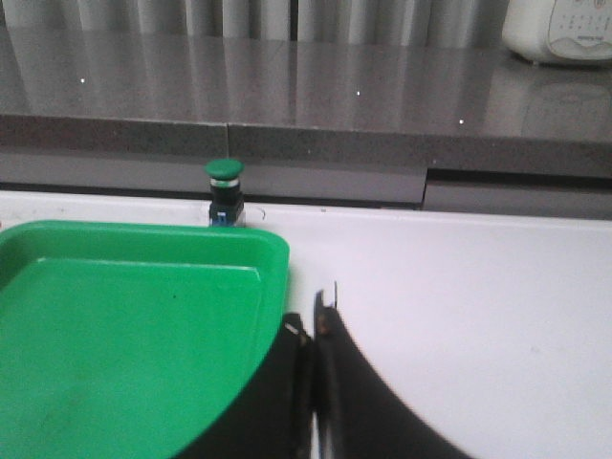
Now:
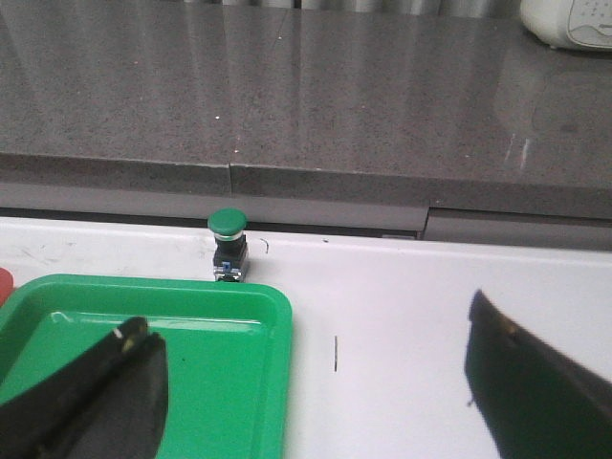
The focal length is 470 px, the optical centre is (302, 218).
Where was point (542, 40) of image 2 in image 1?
[525, 58]
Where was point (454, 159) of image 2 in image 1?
[450, 125]
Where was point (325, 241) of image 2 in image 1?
[323, 210]
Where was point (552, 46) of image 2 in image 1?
[535, 62]
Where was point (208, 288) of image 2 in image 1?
[201, 231]
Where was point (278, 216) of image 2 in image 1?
[275, 186]
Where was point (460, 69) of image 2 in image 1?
[449, 74]
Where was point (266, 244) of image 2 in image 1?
[263, 212]
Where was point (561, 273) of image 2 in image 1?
[566, 234]
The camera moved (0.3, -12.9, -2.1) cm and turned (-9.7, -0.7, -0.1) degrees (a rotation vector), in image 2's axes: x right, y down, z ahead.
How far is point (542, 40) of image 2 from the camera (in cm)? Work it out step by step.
Match in image 1: (525, 58)
Lens distortion: small
With the camera's turn undone = (525, 58) rotated by (9.7, 0.7, 0.1) degrees = (550, -38)
Parallax in y = -38 - 40 = -78 px
Pixels from centre = -38 - 218 = -256 px
Depth = (focal length * move down - pixels from centre * move ahead) / parallax = (470 * (-12.9) - (-256) * (-2.1)) / (-78) = (-6063 - 537.6) / (-78) = -6600.6 / (-78) = 84.6 cm
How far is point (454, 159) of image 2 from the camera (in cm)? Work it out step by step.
Match in image 1: (450, 125)
Lens distortion: small
With the camera's turn undone = (450, 125) rotated by (9.7, 0.7, 0.1) degrees = (464, 38)
Parallax in y = 38 - 159 = -121 px
Pixels from centre = 38 - 218 = -180 px
Depth = (focal length * move down - pixels from centre * move ahead) / parallax = (470 * (-12.9) - (-180) * (-2.1)) / (-121) = (-6063 - 378) / (-121) = -6441 / (-121) = 53.2 cm
